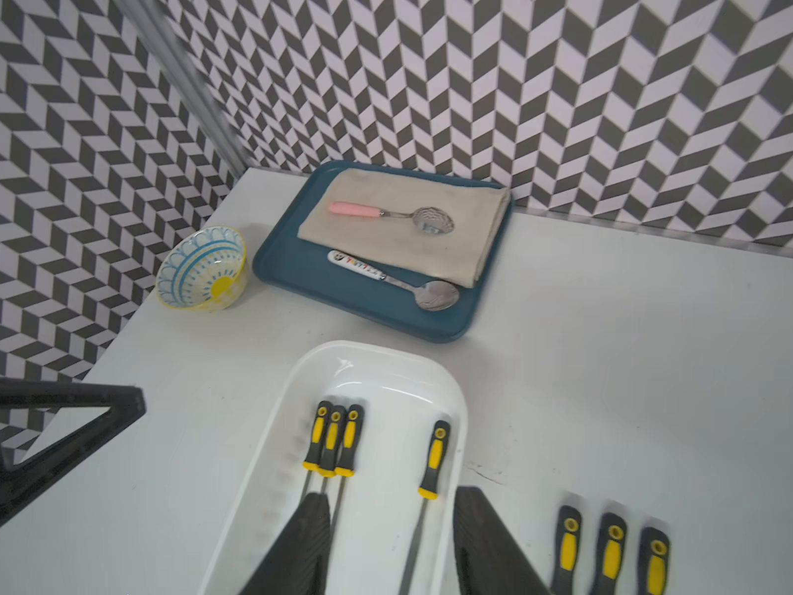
How far apart are the fingertips and the black-and-yellow handle at [435, 456]?
8.8 inches
